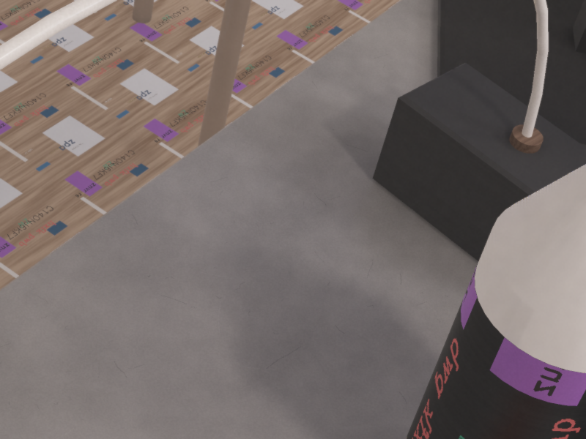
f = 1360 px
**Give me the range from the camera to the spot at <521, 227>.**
47 centimeters.

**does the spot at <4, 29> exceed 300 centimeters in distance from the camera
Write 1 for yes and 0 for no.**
0

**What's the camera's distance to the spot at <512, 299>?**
47 centimeters.

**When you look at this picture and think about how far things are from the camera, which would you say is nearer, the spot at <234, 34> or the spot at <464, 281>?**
The spot at <464, 281>.

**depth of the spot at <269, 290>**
64 centimeters.

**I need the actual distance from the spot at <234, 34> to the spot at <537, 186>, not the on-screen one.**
95 centimeters.

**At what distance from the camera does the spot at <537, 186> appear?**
64 centimeters.

